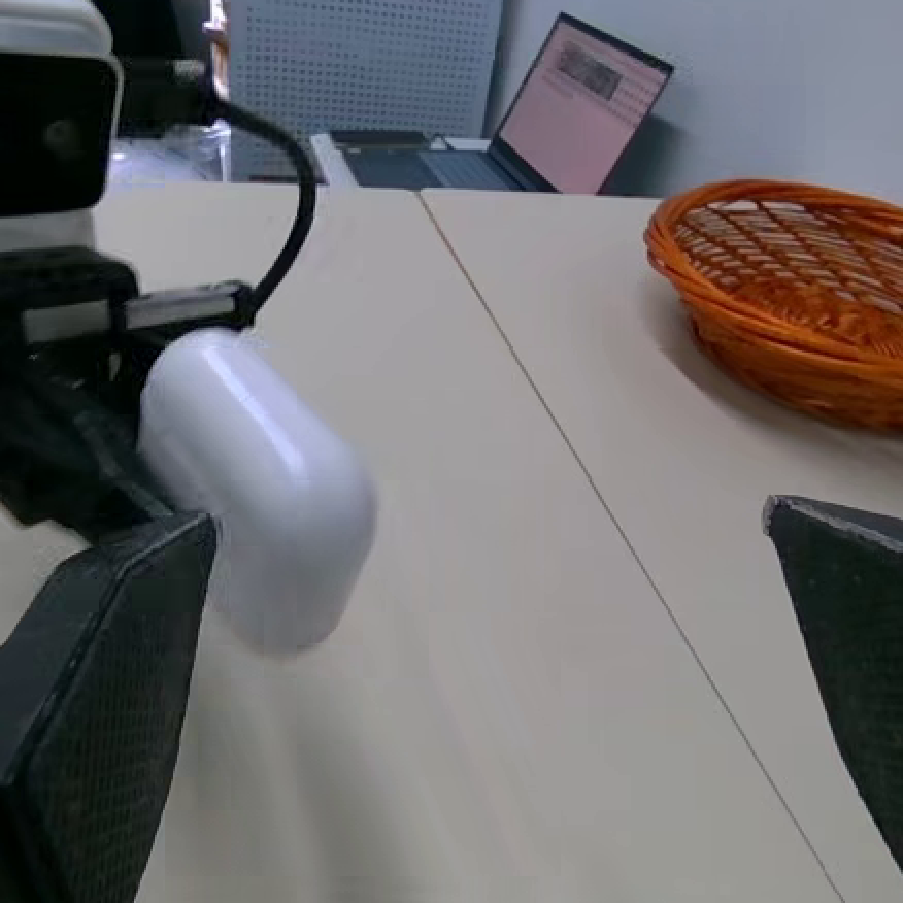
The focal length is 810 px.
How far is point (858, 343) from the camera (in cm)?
55.2
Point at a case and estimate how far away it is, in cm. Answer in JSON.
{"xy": [254, 489], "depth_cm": 11.8}
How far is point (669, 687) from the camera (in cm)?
32.7
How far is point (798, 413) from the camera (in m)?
0.500
